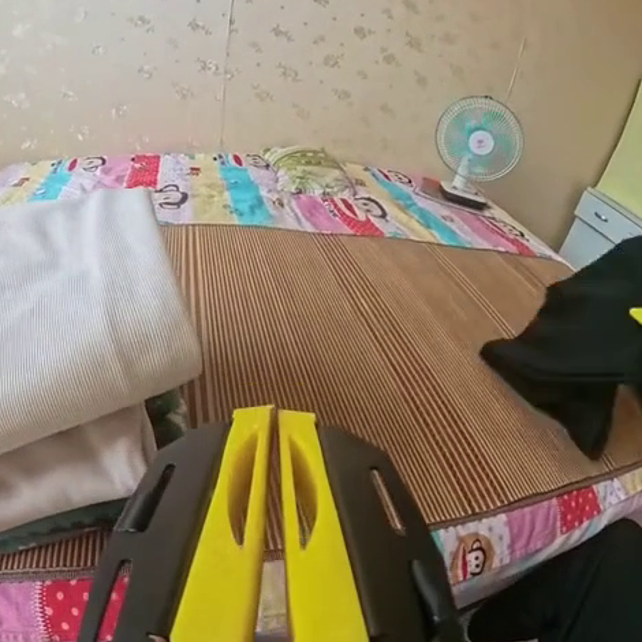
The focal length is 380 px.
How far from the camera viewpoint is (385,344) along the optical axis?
2.469ft

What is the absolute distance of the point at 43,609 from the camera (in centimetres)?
25.9

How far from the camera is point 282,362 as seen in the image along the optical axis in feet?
2.122

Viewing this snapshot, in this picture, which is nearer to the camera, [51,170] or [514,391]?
[514,391]

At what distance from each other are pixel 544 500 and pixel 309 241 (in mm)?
841

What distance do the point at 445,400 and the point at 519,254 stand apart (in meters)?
0.998

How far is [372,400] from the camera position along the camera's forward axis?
2.021 feet

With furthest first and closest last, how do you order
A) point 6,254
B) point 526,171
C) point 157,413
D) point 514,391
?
point 526,171 > point 514,391 > point 157,413 > point 6,254

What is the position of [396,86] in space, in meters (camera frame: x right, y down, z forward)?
(0.379, -1.154, 1.737)

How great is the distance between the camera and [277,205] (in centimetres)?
127.6

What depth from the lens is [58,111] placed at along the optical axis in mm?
1351

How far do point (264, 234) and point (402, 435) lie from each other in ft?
2.299

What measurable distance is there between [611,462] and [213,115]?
186.9 cm

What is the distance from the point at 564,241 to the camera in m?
2.433

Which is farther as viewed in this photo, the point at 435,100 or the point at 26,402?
the point at 435,100

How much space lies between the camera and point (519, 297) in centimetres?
109.0

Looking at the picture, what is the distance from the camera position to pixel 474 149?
1.657m

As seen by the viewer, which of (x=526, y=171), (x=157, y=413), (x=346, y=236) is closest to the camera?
(x=157, y=413)

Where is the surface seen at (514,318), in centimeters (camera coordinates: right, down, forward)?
(51.5, -2.6, 97.7)

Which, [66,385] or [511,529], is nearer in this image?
[66,385]

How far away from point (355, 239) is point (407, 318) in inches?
15.43

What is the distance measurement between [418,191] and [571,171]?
129.3 centimetres

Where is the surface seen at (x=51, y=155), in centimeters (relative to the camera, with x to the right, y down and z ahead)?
(-117.2, -83.4, 144.4)
